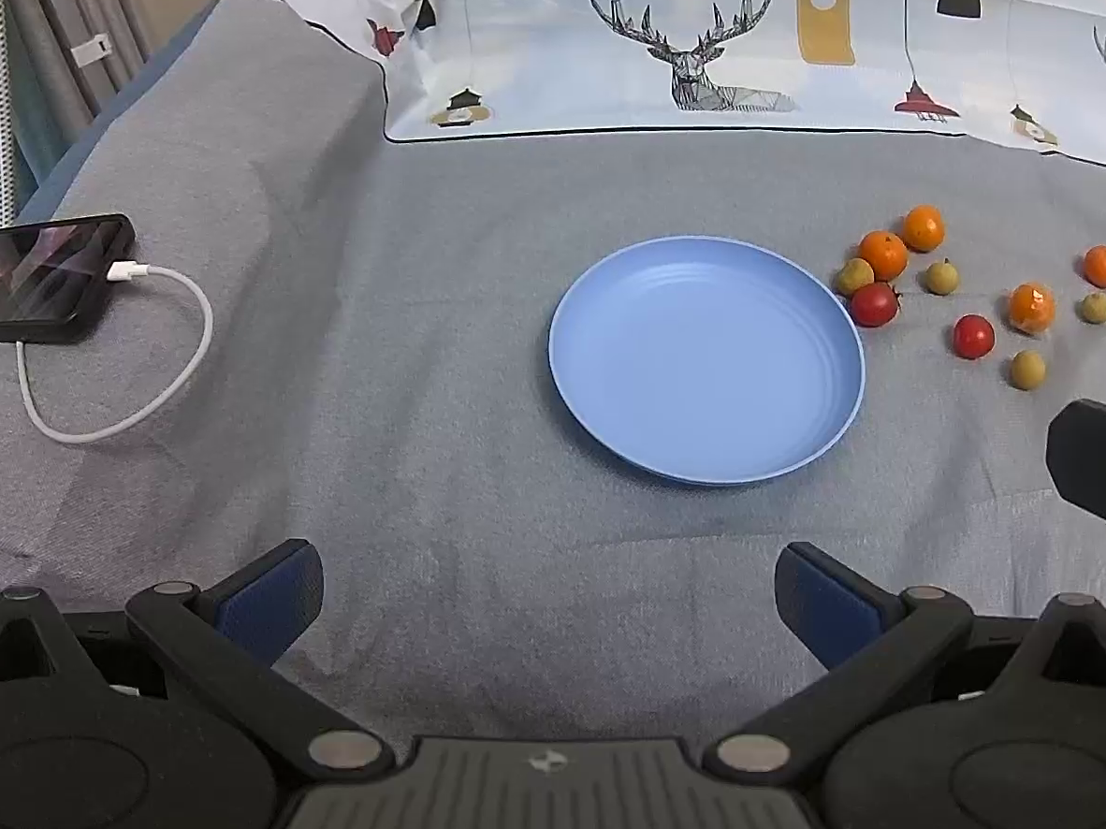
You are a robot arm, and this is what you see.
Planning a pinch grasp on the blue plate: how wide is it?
197 mm

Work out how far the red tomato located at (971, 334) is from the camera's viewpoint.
416 mm

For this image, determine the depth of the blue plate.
428 mm

